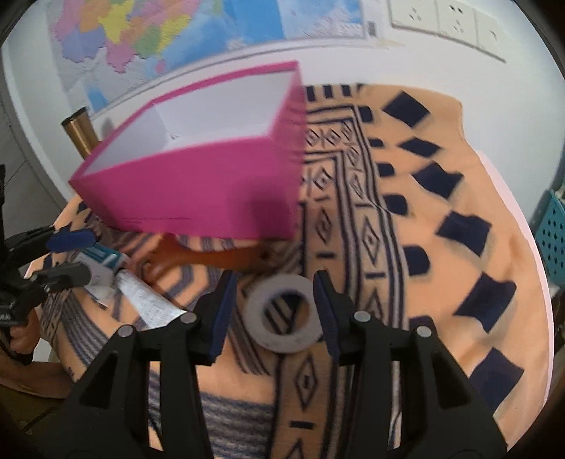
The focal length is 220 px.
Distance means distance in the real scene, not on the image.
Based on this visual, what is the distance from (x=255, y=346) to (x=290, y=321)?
32 millimetres

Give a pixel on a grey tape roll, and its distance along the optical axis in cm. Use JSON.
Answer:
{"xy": [283, 314], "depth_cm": 15.1}

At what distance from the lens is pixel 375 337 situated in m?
0.064

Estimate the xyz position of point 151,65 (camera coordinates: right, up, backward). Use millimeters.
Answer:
(-272, 346, -330)

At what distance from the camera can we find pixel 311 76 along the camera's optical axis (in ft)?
1.014

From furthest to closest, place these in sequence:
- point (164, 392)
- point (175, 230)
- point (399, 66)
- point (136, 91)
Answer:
point (136, 91), point (399, 66), point (175, 230), point (164, 392)

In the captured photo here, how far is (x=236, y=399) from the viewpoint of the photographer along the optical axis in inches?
4.37

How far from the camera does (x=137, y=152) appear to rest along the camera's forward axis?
0.321m

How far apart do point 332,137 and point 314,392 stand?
311 millimetres

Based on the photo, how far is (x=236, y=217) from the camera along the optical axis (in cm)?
18.1

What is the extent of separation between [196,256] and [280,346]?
0.112 meters

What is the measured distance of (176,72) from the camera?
13.52 inches

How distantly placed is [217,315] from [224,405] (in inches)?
3.74

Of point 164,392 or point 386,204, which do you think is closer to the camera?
point 164,392

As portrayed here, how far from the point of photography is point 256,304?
15.2cm

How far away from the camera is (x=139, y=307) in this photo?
0.158 meters

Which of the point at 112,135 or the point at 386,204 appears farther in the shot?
the point at 112,135

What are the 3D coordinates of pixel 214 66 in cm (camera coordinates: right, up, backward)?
(-11.4, 29.6, -32.7)
